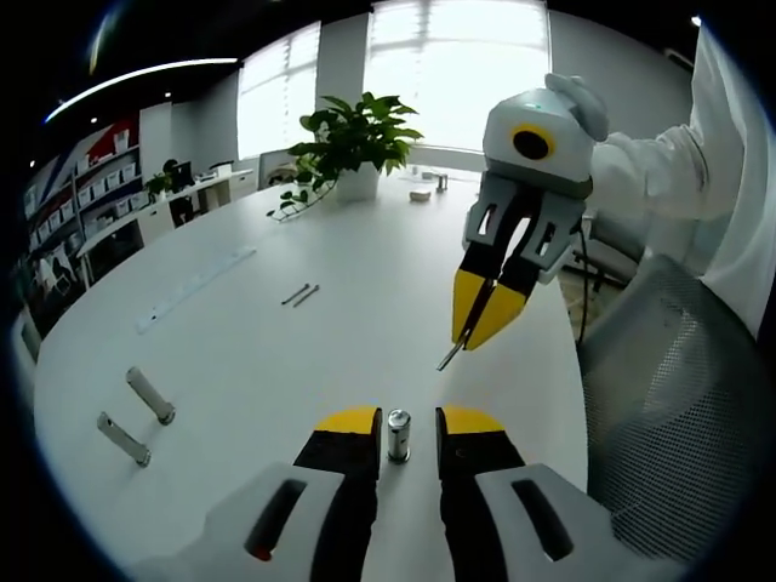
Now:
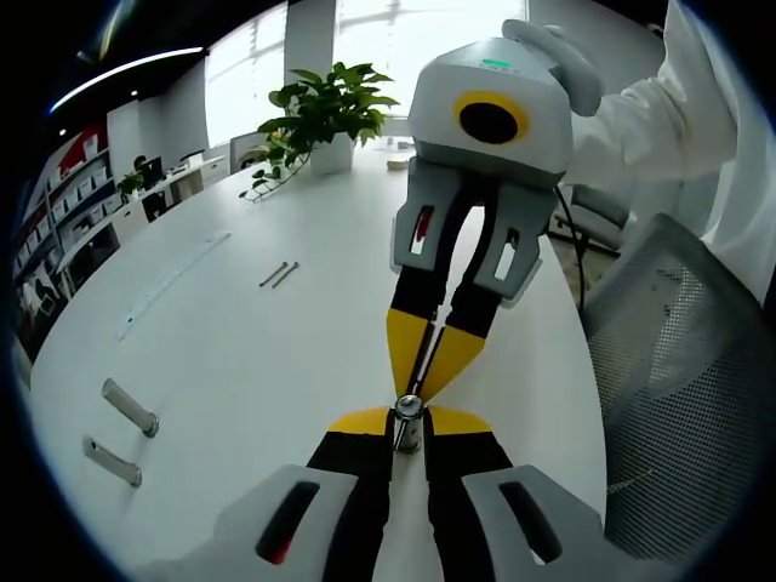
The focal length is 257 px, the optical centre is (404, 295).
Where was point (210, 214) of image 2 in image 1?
[236, 228]
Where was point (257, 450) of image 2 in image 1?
[266, 446]
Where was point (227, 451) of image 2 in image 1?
[238, 444]
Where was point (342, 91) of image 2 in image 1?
[370, 120]
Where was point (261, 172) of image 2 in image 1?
[289, 194]
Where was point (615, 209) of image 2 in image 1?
[631, 244]
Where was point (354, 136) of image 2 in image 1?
[379, 166]
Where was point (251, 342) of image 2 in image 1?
[271, 352]
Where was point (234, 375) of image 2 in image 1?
[252, 379]
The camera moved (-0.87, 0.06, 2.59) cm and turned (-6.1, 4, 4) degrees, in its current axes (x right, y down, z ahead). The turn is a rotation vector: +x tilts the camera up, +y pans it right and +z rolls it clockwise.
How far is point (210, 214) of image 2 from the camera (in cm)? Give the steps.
In image 1: (236, 228)
Lens distortion: too large to triangulate
Depth by eye: about 49.8 cm
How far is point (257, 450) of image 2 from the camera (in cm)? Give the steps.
In image 1: (266, 446)
Lens distortion: too large to triangulate
Depth by eye: about 13.8 cm
